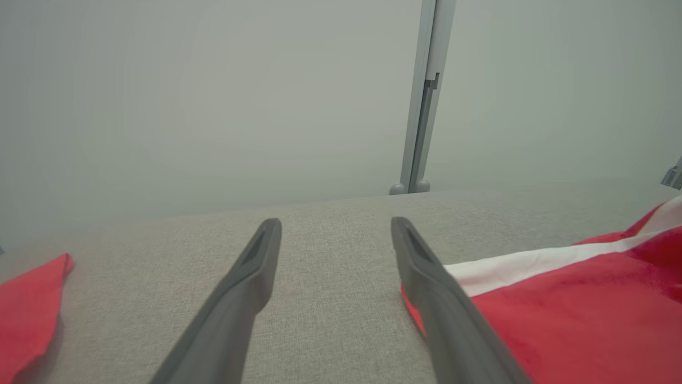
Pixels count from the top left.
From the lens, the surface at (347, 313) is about 22 centimeters away.
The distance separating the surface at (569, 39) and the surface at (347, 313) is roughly 83 centimeters.
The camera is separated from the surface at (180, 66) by 52 centimeters.
